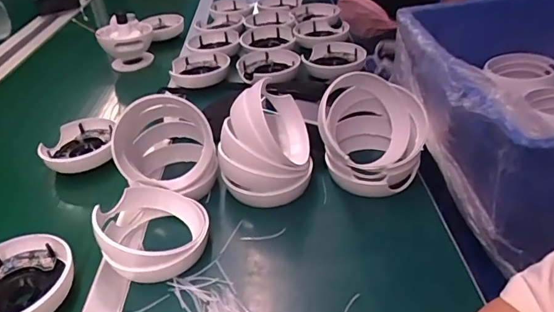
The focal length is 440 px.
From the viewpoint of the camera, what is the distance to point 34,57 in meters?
0.92

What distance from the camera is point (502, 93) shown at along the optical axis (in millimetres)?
488

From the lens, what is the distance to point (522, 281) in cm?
33.0

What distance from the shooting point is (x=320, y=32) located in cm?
101.6

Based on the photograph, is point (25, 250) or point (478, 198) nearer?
point (25, 250)

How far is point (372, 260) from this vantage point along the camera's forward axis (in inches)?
18.49

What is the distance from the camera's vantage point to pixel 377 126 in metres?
0.62

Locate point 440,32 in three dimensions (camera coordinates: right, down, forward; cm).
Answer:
(29.5, -22.2, 79.8)

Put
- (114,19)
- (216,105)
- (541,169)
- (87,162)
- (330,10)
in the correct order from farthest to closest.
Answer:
1. (330,10)
2. (114,19)
3. (216,105)
4. (87,162)
5. (541,169)

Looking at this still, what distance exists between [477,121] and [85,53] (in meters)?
0.80

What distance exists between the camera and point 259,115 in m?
0.49

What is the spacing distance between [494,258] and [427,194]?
0.346 feet

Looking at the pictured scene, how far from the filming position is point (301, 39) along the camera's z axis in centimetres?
94.8

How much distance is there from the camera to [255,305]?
43.4 cm

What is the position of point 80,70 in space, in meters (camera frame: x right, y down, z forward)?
(-0.430, -0.187, 0.953)

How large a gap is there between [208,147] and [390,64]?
2.733 ft

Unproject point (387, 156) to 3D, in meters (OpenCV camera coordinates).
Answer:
(0.150, 0.001, 0.603)

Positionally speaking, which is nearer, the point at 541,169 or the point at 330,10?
the point at 541,169

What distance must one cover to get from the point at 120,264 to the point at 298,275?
0.599ft

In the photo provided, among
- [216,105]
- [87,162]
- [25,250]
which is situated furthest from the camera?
[216,105]

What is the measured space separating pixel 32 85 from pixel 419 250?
0.86 m

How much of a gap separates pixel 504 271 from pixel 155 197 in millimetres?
423

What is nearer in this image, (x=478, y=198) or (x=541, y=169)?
(x=541, y=169)
